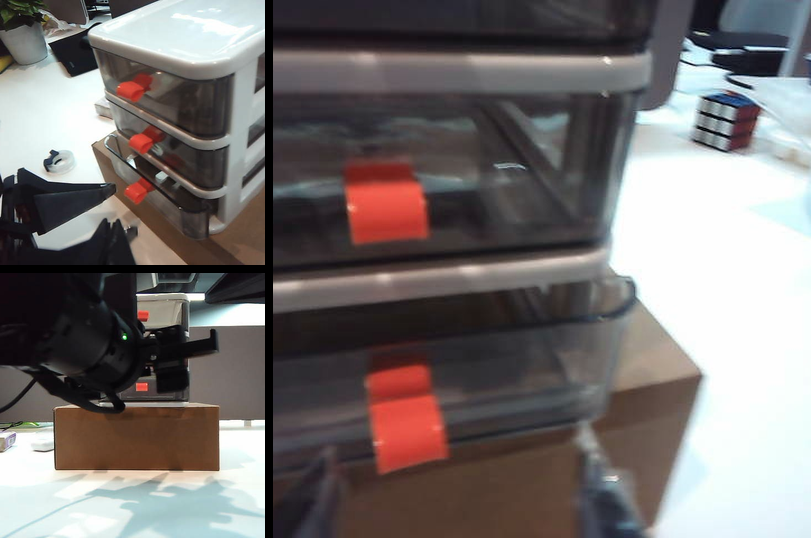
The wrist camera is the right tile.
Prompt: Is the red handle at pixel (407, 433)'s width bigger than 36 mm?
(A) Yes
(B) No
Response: B

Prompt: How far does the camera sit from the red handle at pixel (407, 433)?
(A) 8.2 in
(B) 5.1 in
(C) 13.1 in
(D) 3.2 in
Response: B

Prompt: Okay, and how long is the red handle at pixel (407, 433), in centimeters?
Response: 2.7 cm.

